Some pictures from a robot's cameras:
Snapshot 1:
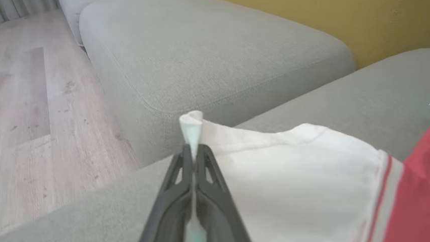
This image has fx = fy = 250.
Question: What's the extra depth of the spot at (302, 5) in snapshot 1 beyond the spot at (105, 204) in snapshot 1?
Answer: The spot at (302, 5) in snapshot 1 is farther from the camera than the spot at (105, 204) in snapshot 1 by 51.6 centimetres.

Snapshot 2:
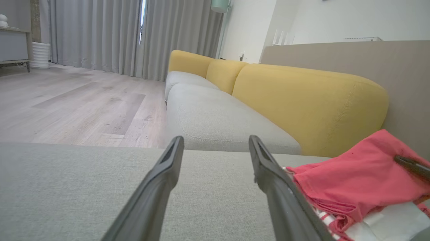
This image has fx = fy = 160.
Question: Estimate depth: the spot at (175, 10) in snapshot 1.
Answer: The camera is separated from the spot at (175, 10) in snapshot 1 by 84.7 centimetres.

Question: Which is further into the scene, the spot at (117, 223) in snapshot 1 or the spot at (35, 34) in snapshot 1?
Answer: Between the spot at (117, 223) in snapshot 1 and the spot at (35, 34) in snapshot 1, the more distant from the lens is the spot at (35, 34) in snapshot 1.

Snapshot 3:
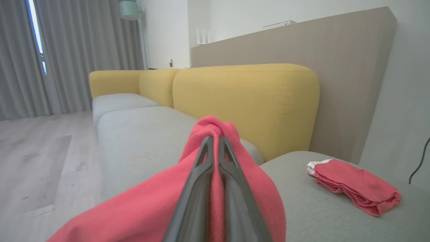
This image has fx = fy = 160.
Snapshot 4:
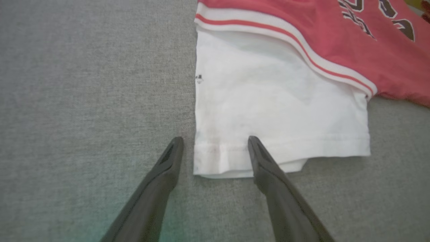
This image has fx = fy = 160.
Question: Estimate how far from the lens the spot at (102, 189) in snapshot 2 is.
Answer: The spot at (102, 189) in snapshot 2 appears at a camera distance of 22.1 centimetres.

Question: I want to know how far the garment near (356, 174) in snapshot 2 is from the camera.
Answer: From the lens, the garment near (356, 174) in snapshot 2 is about 26.6 centimetres away.

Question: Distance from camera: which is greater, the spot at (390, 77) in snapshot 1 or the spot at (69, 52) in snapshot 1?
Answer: Seen from the camera, of the spot at (390, 77) in snapshot 1 and the spot at (69, 52) in snapshot 1 the further one is the spot at (69, 52) in snapshot 1.

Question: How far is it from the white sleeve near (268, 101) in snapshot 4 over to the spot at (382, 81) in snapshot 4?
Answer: The estimated distance from the spot at (382, 81) in snapshot 4 to the white sleeve near (268, 101) in snapshot 4 is 10.8 centimetres.

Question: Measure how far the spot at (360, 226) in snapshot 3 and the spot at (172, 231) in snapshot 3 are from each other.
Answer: The spot at (360, 226) in snapshot 3 and the spot at (172, 231) in snapshot 3 sit about 37.6 centimetres from each other.

